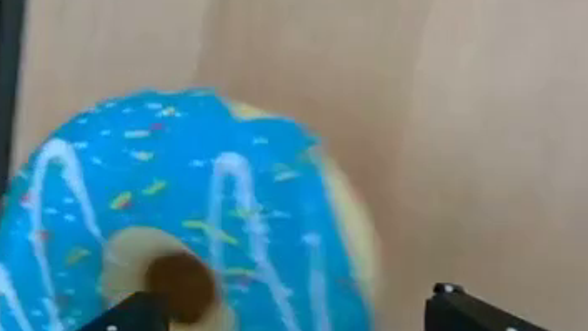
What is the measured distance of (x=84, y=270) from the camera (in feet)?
0.327

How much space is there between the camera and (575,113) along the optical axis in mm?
118

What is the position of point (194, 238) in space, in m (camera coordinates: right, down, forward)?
(-0.019, 0.014, 0.098)

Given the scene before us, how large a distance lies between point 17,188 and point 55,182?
0.40 inches

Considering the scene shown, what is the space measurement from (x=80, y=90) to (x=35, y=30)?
18 millimetres

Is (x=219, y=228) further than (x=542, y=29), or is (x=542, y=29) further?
(x=542, y=29)

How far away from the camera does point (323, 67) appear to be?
4.83 inches

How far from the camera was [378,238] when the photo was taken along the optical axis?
124 mm

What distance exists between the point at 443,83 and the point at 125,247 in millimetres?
75

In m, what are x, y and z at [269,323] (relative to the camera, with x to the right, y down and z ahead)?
(-0.005, 0.029, 0.097)

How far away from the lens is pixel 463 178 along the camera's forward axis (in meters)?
0.121

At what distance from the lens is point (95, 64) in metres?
0.128

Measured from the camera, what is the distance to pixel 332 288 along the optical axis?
0.316 feet

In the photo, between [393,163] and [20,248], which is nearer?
[20,248]

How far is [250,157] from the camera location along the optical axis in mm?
96

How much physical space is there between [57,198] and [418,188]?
0.250 ft

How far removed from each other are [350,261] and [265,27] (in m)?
0.057

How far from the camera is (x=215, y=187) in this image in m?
0.096

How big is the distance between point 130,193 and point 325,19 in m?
0.058

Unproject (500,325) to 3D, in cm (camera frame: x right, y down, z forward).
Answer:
(3.2, 2.5, 8.6)

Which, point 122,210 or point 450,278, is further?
point 450,278
